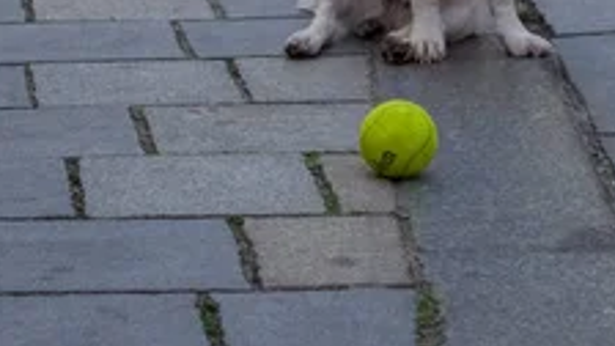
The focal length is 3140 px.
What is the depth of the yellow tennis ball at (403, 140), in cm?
459.4
